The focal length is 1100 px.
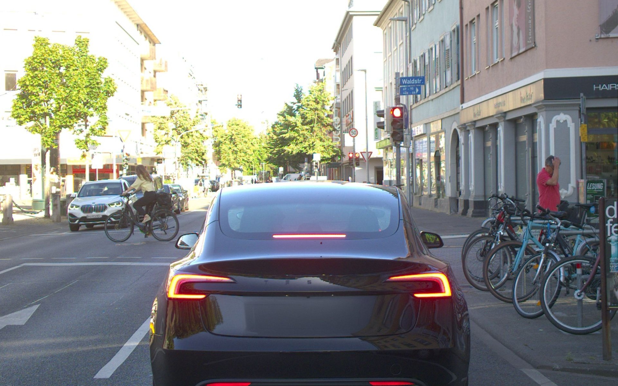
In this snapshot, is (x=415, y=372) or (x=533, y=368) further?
(x=533, y=368)

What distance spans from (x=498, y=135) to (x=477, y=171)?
2.13 metres

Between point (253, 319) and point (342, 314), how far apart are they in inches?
18.3

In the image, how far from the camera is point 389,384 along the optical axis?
18.8ft

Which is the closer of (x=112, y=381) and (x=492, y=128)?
(x=112, y=381)

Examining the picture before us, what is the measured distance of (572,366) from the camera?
28.1 feet

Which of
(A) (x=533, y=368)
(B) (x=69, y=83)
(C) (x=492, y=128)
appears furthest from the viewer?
(B) (x=69, y=83)

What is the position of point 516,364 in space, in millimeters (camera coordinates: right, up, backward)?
(1680, -1397, -8837)

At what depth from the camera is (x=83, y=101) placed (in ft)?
144

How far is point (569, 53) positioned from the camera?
27.1 m

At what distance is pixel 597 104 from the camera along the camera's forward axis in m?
26.9

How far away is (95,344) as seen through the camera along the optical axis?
9.95 meters

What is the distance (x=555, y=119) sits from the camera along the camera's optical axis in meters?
27.3

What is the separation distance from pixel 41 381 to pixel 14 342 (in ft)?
6.34

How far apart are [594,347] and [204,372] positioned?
194 inches

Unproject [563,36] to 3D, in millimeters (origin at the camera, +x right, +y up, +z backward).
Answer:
(6316, 3745, -27178)

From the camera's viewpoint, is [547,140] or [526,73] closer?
[547,140]

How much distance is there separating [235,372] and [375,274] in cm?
89

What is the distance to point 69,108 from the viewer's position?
148 feet

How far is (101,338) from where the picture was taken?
1032cm

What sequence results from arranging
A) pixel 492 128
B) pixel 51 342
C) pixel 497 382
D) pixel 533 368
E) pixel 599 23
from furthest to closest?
pixel 492 128 > pixel 599 23 > pixel 51 342 > pixel 533 368 > pixel 497 382

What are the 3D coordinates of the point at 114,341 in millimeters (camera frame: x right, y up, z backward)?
(-1771, -1392, -10128)

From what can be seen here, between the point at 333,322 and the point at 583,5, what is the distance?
2288 cm
